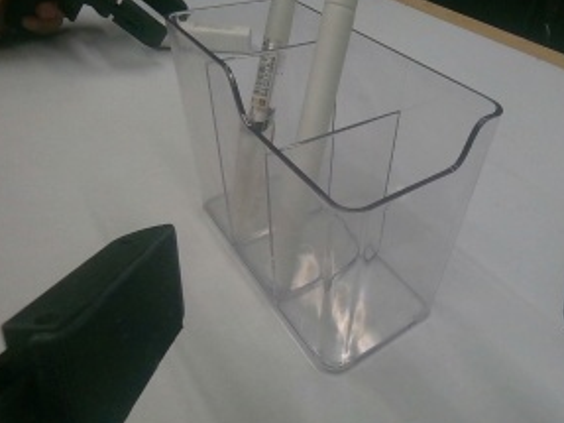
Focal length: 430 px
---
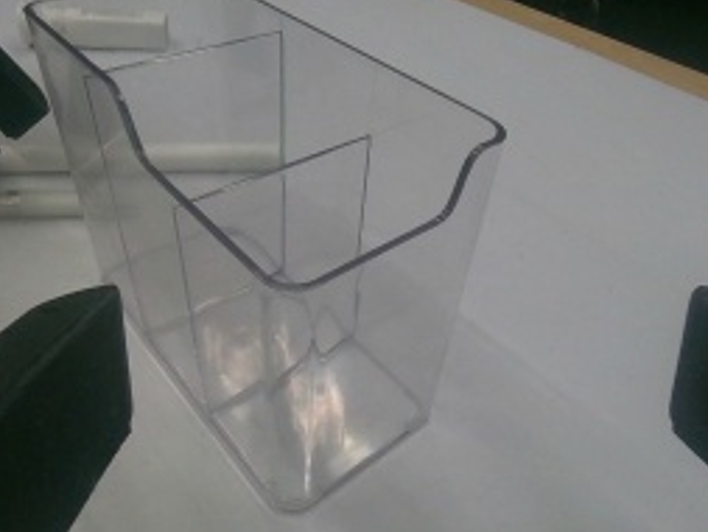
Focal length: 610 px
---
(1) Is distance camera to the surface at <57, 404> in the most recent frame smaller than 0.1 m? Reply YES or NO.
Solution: YES.
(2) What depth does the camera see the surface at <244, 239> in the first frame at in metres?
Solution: 0.194 m.
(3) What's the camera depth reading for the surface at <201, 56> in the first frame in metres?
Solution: 0.155 m.
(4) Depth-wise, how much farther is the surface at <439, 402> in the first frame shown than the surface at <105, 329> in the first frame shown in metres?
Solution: 0.092 m.
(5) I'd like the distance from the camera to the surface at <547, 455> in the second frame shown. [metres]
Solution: 0.190 m.
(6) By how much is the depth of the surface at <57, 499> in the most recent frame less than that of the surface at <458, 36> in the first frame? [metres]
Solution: 0.391 m.
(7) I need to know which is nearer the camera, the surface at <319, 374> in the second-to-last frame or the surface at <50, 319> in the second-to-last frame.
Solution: The surface at <50, 319> in the second-to-last frame.
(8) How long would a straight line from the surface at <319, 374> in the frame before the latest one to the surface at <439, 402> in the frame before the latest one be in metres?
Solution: 0.047 m.
